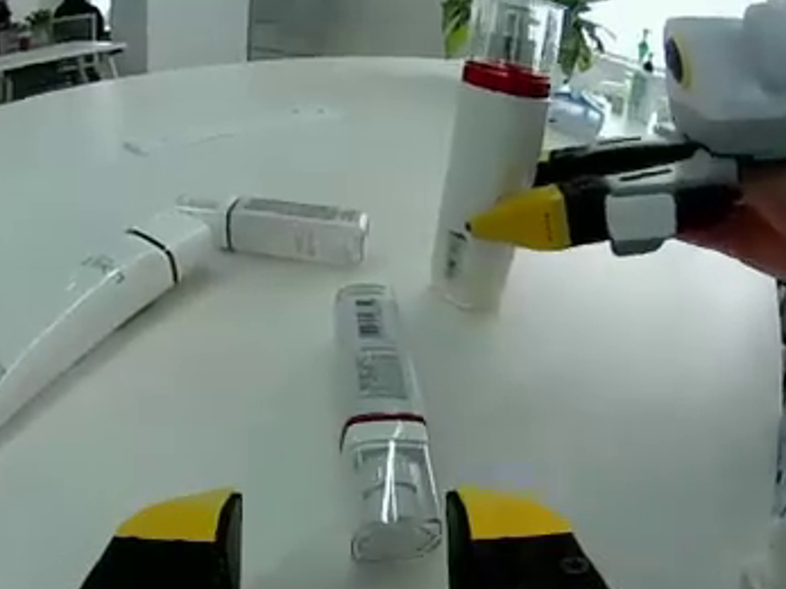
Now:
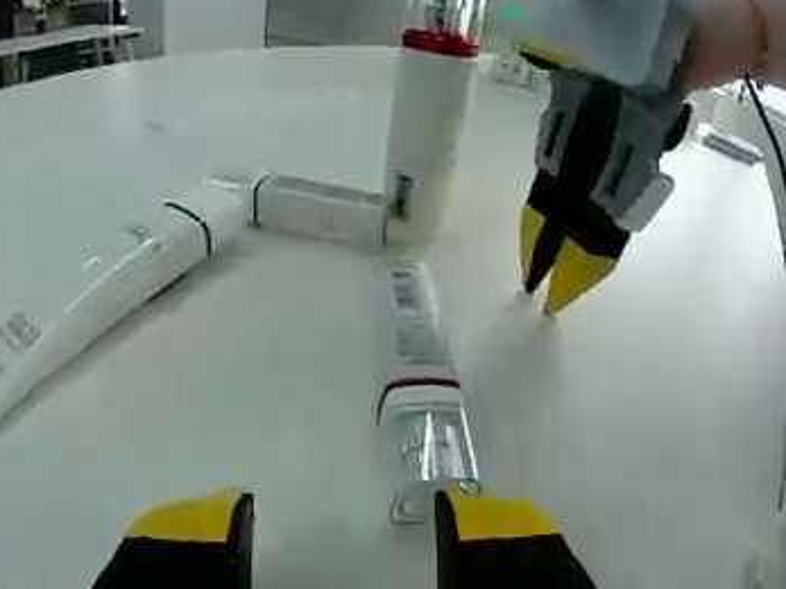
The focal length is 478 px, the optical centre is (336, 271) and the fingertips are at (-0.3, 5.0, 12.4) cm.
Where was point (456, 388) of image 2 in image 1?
[420, 423]
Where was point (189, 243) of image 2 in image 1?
[154, 273]
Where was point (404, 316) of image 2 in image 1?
[367, 346]
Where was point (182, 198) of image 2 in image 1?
[146, 226]
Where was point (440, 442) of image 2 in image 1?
[401, 482]
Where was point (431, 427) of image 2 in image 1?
[392, 465]
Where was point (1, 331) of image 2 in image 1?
out of view
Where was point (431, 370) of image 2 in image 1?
[393, 404]
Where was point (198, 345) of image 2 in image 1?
[163, 377]
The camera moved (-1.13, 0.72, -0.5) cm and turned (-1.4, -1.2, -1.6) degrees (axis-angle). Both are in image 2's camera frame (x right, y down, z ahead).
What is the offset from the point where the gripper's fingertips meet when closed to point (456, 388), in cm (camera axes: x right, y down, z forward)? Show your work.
In image 1: (420, 423)
Lens distortion: small
Without the rotation = (420, 423) rotated by (1.4, 1.2, 1.6) degrees = (426, 413)
Disparity in x = 426 - 456 = -30 px
Pixels from centre = 426 - 336 = 90 px
Depth = (focal length × move right - pixels from centre × move ahead) / disparity = (478 × (-1.13) - 90 × (-0.5)) / (-30) = (-540.14 - (-45)) / (-30) = -495.14 / (-30) = 16.5 cm
Right of the camera ≈ 4.3 cm
Down from the camera ≈ 4.2 cm
Offset = (right, down, depth) - fingertips = (4.3, 4.2, 16.5) - (-0.3, 5.0, 12.4) = (4.6, -0.8, 4.1) cm
Is that point where the fingertips would close? no
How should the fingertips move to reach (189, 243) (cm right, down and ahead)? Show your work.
In image 1: (154, 273)
Lens distortion: too large to triangulate
Depth by eye ≈ 24.0 cm
Right of the camera ≈ -7.7 cm
Down from the camera ≈ -1.5 cm
Offset = (right, down, depth) - fingertips = (-7.7, -1.5, 24.0) - (-0.3, 5.0, 12.4) = (-7.4, -6.5, 11.6) cm
Is that point where the fingertips would close? no
